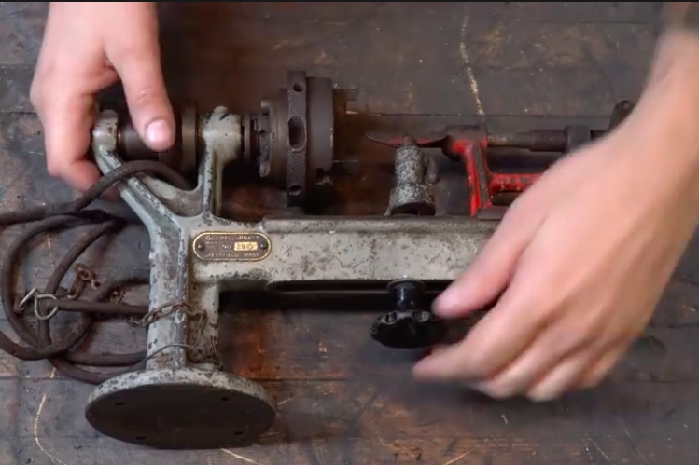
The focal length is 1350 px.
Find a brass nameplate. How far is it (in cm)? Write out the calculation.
Position in the image: (231, 246)
Edge pixels: (192, 246), (271, 246)
Apparent size = 271 - 192 = 79 px
Actual size ≈ 4.9 cm
Depth = focal length * actual size / apparent size = 1350 * 4.9 / 79 = 83.7 cm
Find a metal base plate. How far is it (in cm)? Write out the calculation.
Position in the image: (181, 408)
Edge pixels: (86, 406), (274, 412)
Apparent size = sqrt((274 - 86)^2 + (412 - 406)^2) = 188 px
Actual size ≈ 11.4 cm
Depth = focal length * actual size / apparent size = 1350 * 11.4 / 188 = 81.9 cm
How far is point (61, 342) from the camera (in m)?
0.872
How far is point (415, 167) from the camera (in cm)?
87.9
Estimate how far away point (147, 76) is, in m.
0.837
